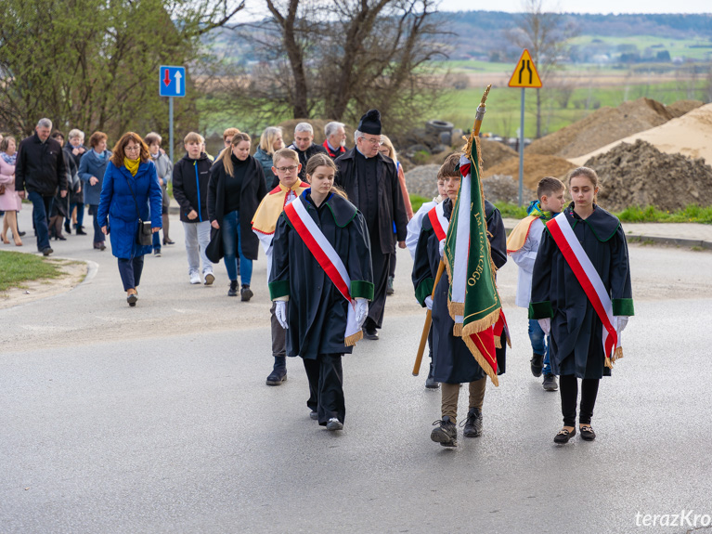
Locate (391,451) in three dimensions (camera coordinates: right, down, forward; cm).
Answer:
(22, 114, 529)

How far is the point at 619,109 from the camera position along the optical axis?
124 feet

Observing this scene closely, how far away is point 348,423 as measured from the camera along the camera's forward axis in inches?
231

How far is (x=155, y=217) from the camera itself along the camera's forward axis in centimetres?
1014

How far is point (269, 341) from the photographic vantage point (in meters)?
8.27

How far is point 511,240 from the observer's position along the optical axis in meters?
6.96

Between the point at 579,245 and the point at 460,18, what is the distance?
3150 centimetres

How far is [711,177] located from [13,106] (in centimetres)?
1789

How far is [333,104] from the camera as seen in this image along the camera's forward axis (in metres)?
32.3

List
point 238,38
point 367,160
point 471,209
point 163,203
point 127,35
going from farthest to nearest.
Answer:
point 238,38 → point 127,35 → point 163,203 → point 367,160 → point 471,209

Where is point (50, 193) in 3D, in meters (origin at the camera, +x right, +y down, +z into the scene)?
(-5.04, -1.21, 14.18)

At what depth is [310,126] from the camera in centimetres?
1003

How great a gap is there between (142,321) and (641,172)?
1377cm

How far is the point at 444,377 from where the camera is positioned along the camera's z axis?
5.32 metres

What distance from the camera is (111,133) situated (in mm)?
25505

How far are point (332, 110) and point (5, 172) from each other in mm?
18397

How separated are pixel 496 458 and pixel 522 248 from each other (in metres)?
2.20

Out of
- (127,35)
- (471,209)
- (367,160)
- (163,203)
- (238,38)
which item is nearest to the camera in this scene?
(471,209)

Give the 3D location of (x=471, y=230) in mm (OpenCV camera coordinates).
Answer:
(727, -229, 5387)

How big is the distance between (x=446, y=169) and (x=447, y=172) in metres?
0.03

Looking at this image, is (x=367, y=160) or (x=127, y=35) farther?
(x=127, y=35)

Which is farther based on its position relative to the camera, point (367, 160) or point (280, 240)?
point (367, 160)

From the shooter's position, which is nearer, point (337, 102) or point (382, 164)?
point (382, 164)
